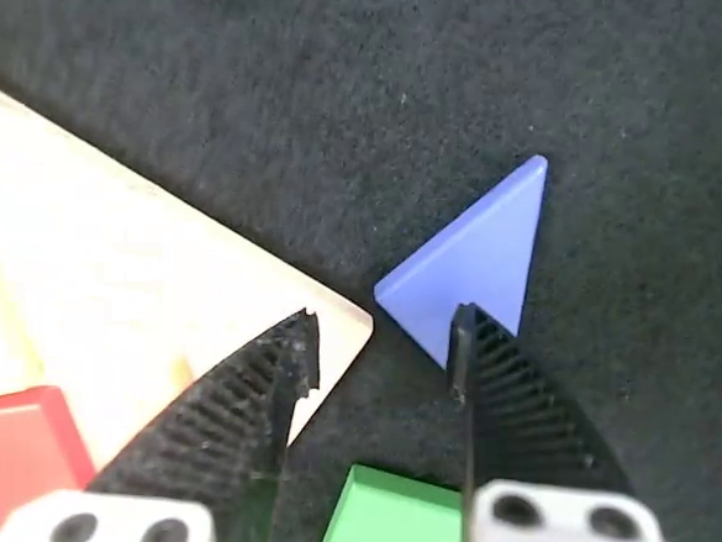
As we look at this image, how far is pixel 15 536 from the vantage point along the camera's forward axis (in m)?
0.07

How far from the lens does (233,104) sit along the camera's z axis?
119 mm

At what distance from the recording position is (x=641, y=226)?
0.436ft

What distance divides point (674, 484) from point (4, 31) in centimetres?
20.1

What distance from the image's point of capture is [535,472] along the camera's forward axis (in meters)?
0.08

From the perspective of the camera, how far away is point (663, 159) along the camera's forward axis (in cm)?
12.7

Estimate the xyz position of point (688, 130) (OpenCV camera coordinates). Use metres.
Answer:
(0.073, -0.031, 0.125)

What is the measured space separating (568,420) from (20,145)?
4.78 inches

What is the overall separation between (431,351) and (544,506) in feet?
0.21

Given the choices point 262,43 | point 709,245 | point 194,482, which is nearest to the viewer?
point 194,482

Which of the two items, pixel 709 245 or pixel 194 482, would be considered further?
pixel 709 245

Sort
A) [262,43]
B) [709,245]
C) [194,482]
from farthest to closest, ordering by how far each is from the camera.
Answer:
1. [709,245]
2. [262,43]
3. [194,482]

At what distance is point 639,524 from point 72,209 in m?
0.12

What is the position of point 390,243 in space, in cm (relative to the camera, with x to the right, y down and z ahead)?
(0.7, -0.6, 13.2)

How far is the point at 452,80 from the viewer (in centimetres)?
11.9

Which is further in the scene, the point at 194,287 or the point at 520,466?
the point at 194,287

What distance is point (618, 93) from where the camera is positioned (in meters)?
0.12

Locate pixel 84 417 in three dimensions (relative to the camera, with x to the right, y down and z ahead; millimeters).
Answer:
(-71, 38, 145)

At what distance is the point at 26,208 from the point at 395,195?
0.08 metres

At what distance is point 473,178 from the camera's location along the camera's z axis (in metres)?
0.13

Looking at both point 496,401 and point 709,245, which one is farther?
point 709,245

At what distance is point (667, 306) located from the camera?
0.14 meters

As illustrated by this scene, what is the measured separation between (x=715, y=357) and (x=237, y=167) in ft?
0.42
